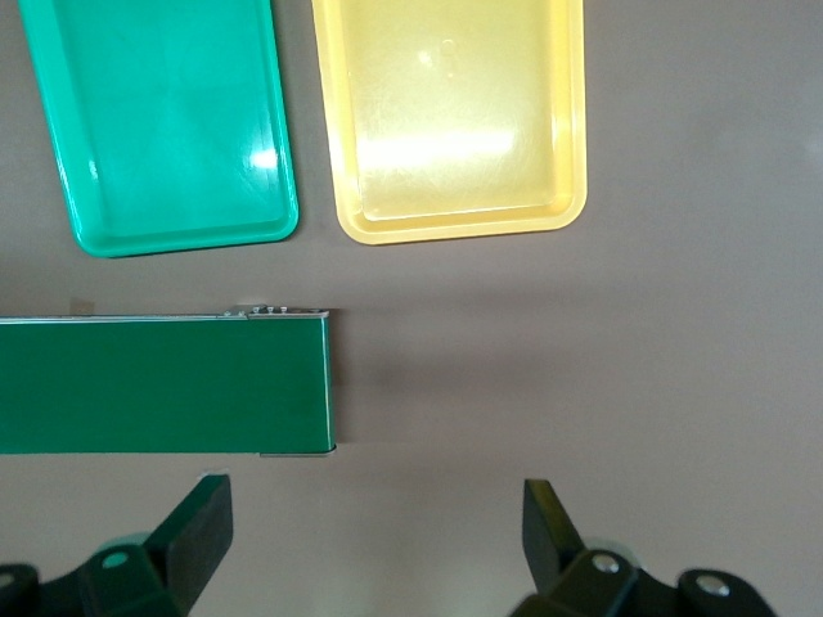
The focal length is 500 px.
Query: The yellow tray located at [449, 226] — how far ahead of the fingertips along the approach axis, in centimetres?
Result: 38.6 centimetres or so.
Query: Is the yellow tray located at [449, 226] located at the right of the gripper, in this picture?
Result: Yes.
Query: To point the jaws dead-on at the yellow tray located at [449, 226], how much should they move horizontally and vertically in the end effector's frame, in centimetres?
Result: It's 5.2 centimetres right and 10.6 centimetres up in the gripper's frame.
